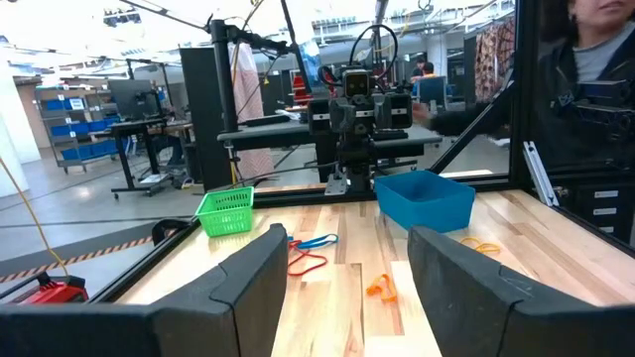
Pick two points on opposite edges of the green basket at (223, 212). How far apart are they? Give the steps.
Real size ~ 10.5 cm
Opposite edges: (197, 216), (251, 208)
Apparent size = sqrt((251 - 197)**2 + (216 - 208)**2) = 55 px
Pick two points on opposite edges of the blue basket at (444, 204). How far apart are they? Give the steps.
Real size ~ 17.6 cm
Opposite edges: (377, 195), (471, 206)
Apparent size = sqrt((471 - 377)**2 + (206 - 195)**2) = 95 px
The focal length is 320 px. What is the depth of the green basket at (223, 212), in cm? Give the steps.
Distance from the camera = focal length * real size / apparent size = 320 * 10.5 / 55 = 61.1 cm
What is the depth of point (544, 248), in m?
0.471
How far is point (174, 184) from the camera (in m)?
4.445
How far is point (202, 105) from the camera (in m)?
3.539
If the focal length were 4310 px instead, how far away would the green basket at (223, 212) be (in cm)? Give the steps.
Distance from the camera = focal length * real size / apparent size = 4310 * 10.5 / 55 = 822.8 cm
